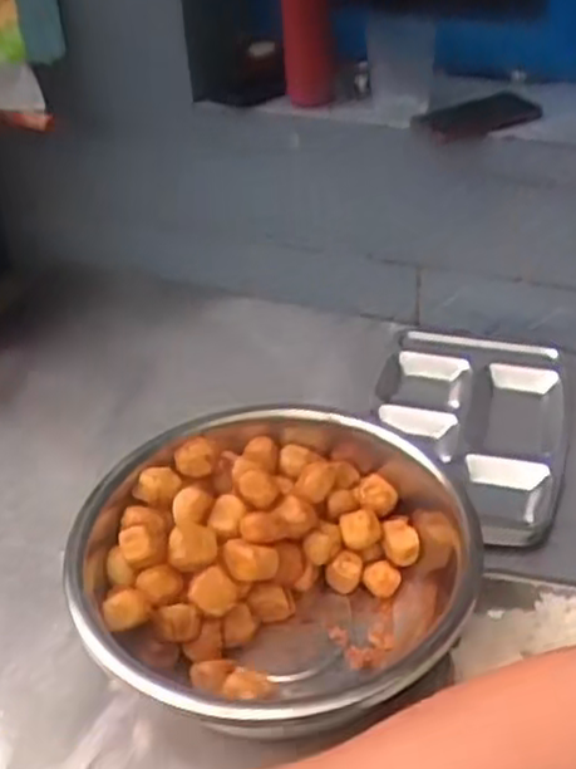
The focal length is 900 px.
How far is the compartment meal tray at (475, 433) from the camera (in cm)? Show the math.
Opposite edges: (488, 340), (488, 546)
True size ≈ 25.8 cm
Size in the image = 546 − 340 = 206 px
Distance = focal length × true size / size in the image = 900 × 25.8 / 206 = 112.7 cm
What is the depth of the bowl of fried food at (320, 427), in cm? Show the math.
Opposite edges: (61, 572), (482, 572)
True size ≈ 42.1 cm
Size in the image = 482 − 61 = 421 px
Distance = focal length × true size / size in the image = 900 × 42.1 / 421 = 90.0 cm
